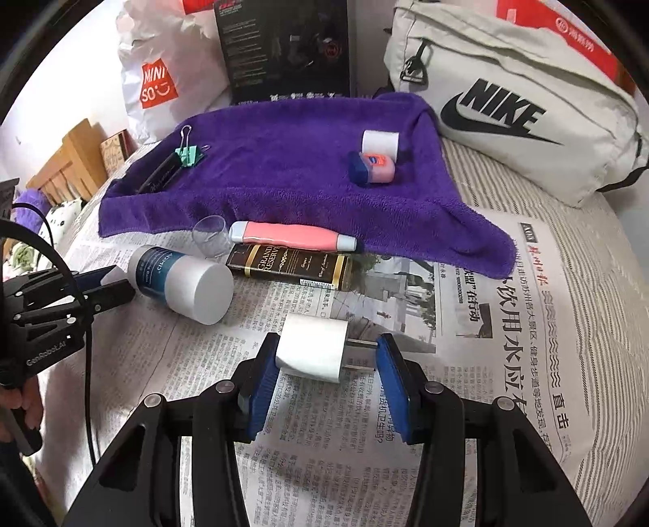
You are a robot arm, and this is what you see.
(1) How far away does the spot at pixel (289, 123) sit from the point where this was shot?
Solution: It's roughly 27.4 centimetres from the lens.
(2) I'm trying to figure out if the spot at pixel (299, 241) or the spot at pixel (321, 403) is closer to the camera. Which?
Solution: The spot at pixel (321, 403) is the nearer one.
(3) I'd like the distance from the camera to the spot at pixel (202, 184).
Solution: It's roughly 21.9 centimetres from the lens.
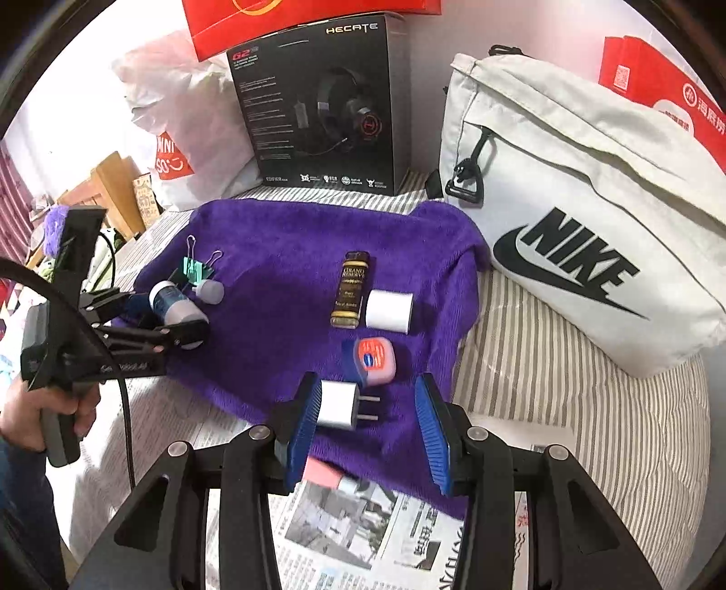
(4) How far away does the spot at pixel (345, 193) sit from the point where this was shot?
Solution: It's roughly 35.2 centimetres from the lens.
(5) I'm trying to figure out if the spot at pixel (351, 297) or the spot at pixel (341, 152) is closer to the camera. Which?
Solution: The spot at pixel (351, 297) is the nearer one.
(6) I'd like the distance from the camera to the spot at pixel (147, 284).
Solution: It's roughly 24.6 centimetres from the lens.
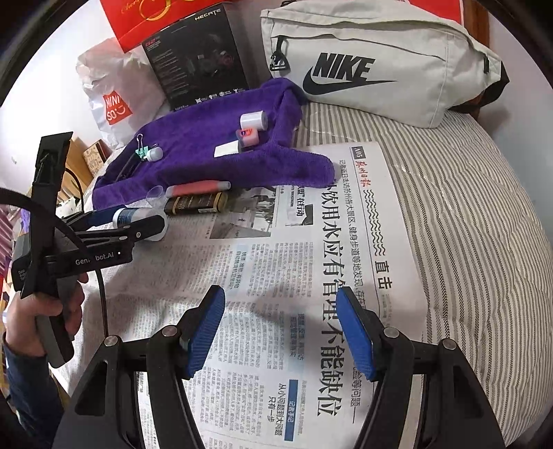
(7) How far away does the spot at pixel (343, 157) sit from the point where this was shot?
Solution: It's roughly 21.2 centimetres from the lens.
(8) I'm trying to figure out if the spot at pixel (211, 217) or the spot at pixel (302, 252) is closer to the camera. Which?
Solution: The spot at pixel (302, 252) is the nearer one.
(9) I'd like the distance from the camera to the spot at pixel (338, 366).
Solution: It's roughly 11.6 centimetres from the lens.
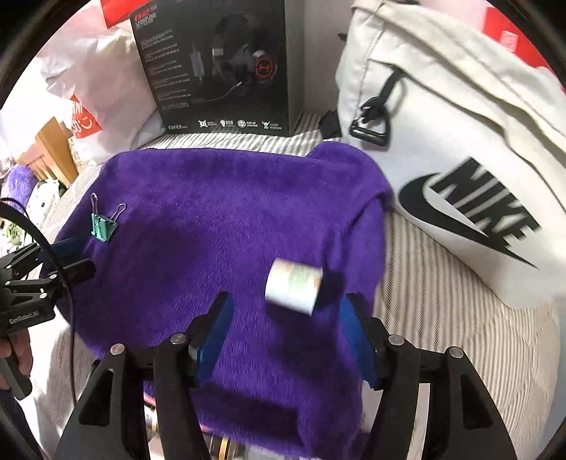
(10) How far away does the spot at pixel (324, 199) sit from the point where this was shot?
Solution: It's roughly 18.0 centimetres from the lens.
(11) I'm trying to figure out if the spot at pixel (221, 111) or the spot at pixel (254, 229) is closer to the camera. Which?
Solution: The spot at pixel (254, 229) is the nearer one.
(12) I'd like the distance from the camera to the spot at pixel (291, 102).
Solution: It's roughly 22.8 centimetres from the lens.
